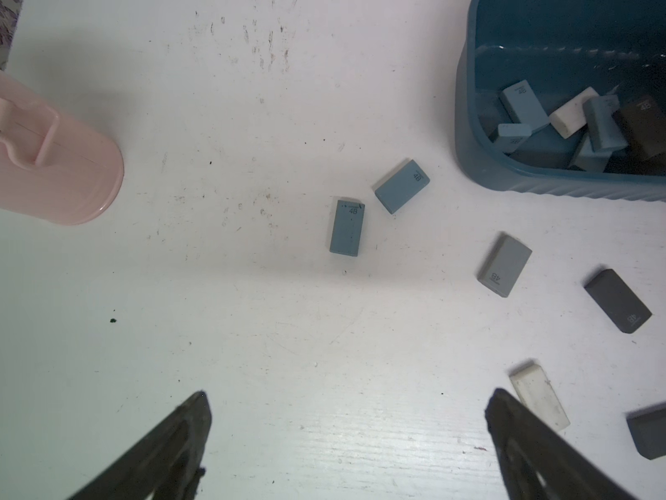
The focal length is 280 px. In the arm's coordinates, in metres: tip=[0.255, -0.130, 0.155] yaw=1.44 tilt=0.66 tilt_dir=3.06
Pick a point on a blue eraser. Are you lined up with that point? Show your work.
Blue eraser: at (344, 243)
Where the gripper would land if it went straight down: (356, 344)
Offset right in the image ≈ -0.009 m
Offset up in the image ≈ 0.079 m
Image right, in the arm's axes = (cos(yaw), sin(yaw)) = (cos(1.44), sin(1.44)) = (0.130, 0.991)
Image up, in the arm's axes = (-sin(yaw), cos(yaw)) = (-0.991, 0.130)
Move = offset right × image right + offset up × image up = -0.009 × (0.130, 0.991) + 0.079 × (-0.991, 0.130) = (-0.079, 0.001) m
Goal = tip + move = (0.255, -0.130) + (-0.079, 0.001) = (0.176, -0.129) m
Length of the move = √((-0.079)² + 0.001²) = 0.079 m
Lined up (within 0.02 m)? 0.079 ≥ 0.02, so no
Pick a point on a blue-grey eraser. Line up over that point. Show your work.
Blue-grey eraser: at (406, 183)
Where the gripper would land if it went straight down: (356, 344)
Offset right in the image ≈ 0.045 m
Offset up in the image ≈ 0.131 m
Image right, in the arm's axes = (cos(yaw), sin(yaw)) = (cos(1.44), sin(1.44)) = (0.130, 0.991)
Image up, in the arm's axes = (-sin(yaw), cos(yaw)) = (-0.991, 0.130)
Move = offset right × image right + offset up × image up = 0.045 × (0.130, 0.991) + 0.131 × (-0.991, 0.130) = (-0.124, 0.062) m
Goal = tip + move = (0.255, -0.130) + (-0.124, 0.062) = (0.131, -0.068) m
Length of the move = √((-0.124)² + 0.062²) = 0.139 m
Lined up before the move (within 0.02 m)? 0.139 ≥ 0.02, so no
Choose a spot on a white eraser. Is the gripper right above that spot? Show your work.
White eraser: at (530, 382)
Where the gripper would land if it went straight down: (356, 344)
Offset right in the image ≈ 0.138 m
Offset up in the image ≈ -0.025 m
Image right, in the arm's axes = (cos(yaw), sin(yaw)) = (cos(1.44), sin(1.44)) = (0.130, 0.991)
Image up, in the arm's axes = (-sin(yaw), cos(yaw)) = (-0.991, 0.130)
Move = offset right × image right + offset up × image up = 0.138 × (0.130, 0.991) + (-0.025) × (-0.991, 0.130) = (0.043, 0.134) m
Goal = tip + move = (0.255, -0.130) + (0.043, 0.134) = (0.298, 0.004) m
Length of the move = √(0.043² + 0.134²) = 0.141 m
Lined up (within 0.02 m)? 0.141 ≥ 0.02, so no
